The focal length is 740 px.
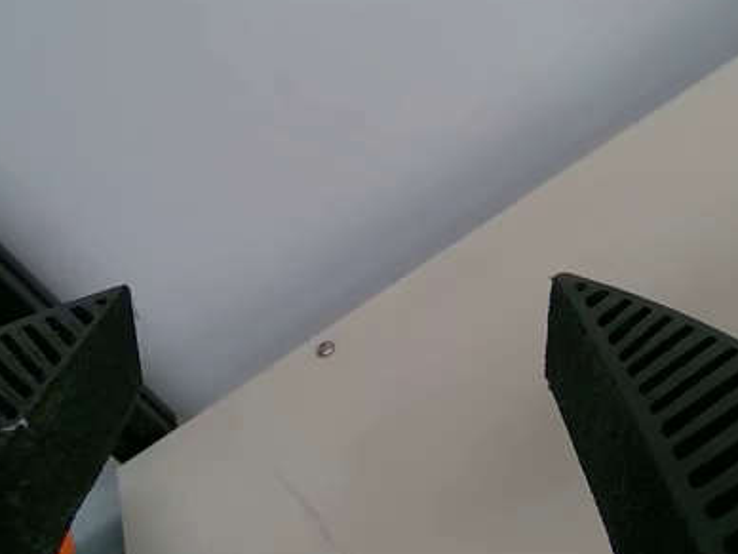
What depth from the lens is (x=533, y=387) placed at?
1.383 ft

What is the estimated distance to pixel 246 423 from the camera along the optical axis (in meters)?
0.515

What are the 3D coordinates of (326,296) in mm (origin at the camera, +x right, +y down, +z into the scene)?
(-34, 16, 598)

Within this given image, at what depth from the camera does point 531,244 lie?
50.8cm

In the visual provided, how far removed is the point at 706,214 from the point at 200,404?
0.407 metres

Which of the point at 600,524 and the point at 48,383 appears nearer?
the point at 48,383

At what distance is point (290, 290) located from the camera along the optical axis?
1.923 ft

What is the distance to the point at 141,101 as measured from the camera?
1.599 ft

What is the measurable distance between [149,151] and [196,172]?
35 mm

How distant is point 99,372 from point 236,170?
42.2cm

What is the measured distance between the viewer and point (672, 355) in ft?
0.336

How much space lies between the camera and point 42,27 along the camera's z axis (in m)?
0.451

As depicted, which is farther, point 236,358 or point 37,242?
point 236,358

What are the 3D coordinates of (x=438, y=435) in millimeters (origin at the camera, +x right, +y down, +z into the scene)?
(41, 92, 429)

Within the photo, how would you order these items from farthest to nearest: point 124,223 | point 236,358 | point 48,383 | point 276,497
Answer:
point 236,358, point 124,223, point 276,497, point 48,383

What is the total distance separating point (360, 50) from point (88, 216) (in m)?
0.217

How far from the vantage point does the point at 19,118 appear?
1.539 feet

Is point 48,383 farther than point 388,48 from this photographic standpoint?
No

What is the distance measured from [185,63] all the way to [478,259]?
235 mm

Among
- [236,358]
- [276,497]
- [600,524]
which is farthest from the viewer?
[236,358]

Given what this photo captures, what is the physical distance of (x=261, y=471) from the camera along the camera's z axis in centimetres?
47.6

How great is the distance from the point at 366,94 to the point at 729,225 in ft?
0.846

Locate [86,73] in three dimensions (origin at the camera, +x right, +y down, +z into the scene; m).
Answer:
(-0.175, -0.126, 0.470)
